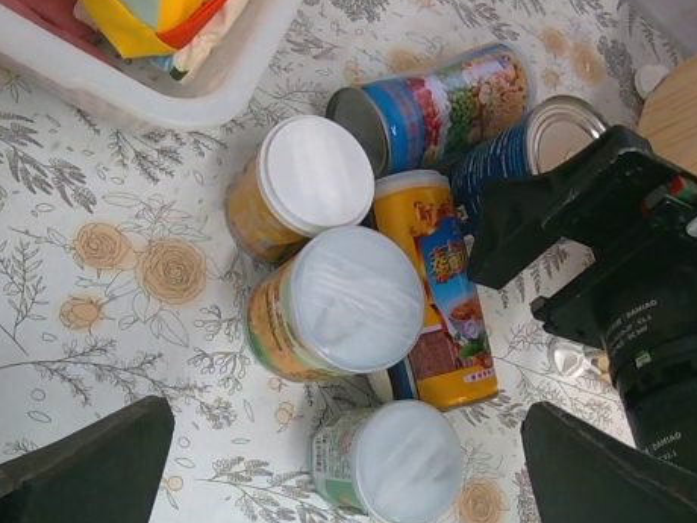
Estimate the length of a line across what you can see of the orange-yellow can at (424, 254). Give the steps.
Actual span ~ 14.1 cm
Edges: (407, 171), (457, 406)
Span in pixels = sqrt((457 - 407)**2 + (406 - 171)**2) = 240 px
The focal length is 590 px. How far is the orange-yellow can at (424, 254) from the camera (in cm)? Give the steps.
Distance from the camera = focal length * actual span / span in pixels = 590 * 14.1 / 240 = 34.7 cm
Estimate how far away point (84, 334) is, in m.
0.314
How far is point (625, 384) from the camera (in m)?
0.250
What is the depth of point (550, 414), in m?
0.133
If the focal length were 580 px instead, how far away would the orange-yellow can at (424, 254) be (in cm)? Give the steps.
Distance from the camera = focal length * actual span / span in pixels = 580 * 14.1 / 240 = 34.1 cm
